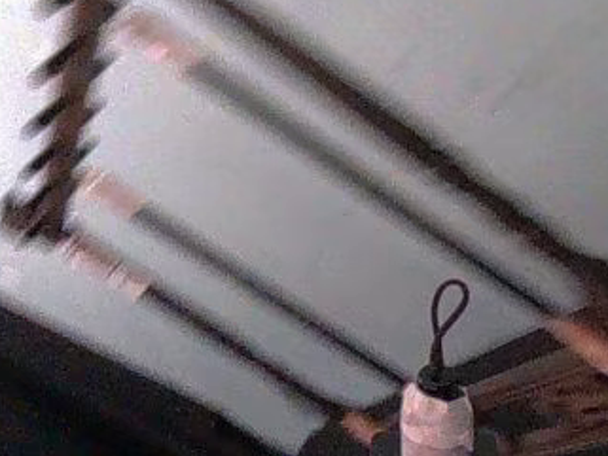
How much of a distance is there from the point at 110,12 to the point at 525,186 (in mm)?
299

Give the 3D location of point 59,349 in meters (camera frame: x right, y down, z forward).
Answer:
(-0.341, 0.172, 1.108)

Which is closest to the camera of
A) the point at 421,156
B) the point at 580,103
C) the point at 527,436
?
the point at 421,156

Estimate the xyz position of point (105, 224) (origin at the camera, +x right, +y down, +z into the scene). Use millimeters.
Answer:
(-201, -4, 797)

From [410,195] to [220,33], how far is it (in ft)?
0.566

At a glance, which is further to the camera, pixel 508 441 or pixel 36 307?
pixel 36 307

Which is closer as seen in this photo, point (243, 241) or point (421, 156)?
point (421, 156)

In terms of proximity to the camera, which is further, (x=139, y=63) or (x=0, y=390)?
(x=0, y=390)

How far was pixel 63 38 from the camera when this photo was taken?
11.17 inches

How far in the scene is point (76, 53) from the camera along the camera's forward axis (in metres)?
0.290

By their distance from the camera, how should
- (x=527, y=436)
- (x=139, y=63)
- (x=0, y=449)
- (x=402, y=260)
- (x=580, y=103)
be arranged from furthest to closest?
(x=0, y=449)
(x=402, y=260)
(x=139, y=63)
(x=580, y=103)
(x=527, y=436)

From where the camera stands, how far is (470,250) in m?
0.262

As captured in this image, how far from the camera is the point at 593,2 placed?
1.154ft

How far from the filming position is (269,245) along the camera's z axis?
0.684 m

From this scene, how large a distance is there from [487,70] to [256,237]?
0.322 m

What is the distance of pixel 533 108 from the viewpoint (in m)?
0.422

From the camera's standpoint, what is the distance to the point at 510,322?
0.610 meters

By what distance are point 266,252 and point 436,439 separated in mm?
558

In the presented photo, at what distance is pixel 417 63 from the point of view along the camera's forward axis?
43.5 cm

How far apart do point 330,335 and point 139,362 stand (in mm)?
785

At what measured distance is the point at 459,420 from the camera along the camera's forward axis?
0.147 metres

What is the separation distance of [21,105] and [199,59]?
47.7 centimetres

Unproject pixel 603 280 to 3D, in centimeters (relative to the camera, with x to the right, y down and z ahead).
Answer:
(10.4, 1.9, 25.0)
